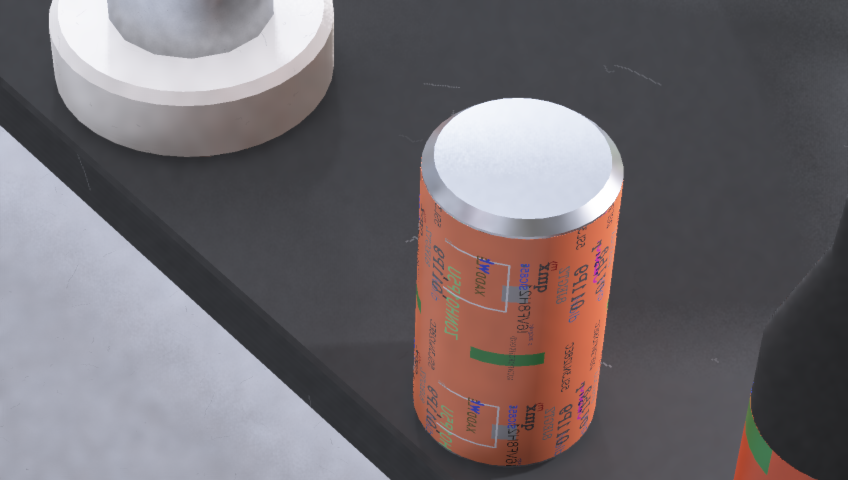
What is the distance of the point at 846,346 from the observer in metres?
0.60

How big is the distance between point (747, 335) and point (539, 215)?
0.16 m

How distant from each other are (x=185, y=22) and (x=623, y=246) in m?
0.19

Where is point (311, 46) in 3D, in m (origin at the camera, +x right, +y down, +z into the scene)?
(-0.045, -0.078, 0.889)

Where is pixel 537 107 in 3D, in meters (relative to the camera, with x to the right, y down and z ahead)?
(0.038, -0.044, 0.733)

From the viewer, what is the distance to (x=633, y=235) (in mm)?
865

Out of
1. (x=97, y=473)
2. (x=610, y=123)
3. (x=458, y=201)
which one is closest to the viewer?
(x=458, y=201)

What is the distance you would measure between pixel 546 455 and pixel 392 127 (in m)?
0.19

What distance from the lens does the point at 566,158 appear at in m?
0.72

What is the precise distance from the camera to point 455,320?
73.2 centimetres

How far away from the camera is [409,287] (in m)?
0.84

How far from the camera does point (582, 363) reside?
75.2cm

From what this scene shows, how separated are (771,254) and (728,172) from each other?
0.158 feet

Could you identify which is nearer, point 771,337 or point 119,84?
point 771,337

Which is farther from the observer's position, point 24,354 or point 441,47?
point 24,354

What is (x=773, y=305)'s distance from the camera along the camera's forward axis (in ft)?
2.76

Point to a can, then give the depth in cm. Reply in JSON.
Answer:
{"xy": [513, 279], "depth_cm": 70.9}

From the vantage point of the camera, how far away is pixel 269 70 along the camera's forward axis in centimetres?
87.6
